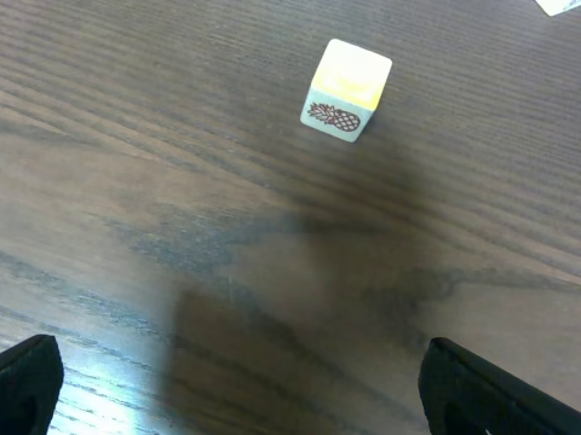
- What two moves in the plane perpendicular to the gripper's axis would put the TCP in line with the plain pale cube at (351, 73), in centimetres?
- Right 5.0 cm, then up 5.4 cm.
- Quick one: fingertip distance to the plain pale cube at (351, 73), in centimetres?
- Approx. 13.3 cm.
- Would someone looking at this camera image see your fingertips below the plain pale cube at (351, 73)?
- Yes.
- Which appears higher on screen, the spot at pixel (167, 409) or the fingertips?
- The fingertips.
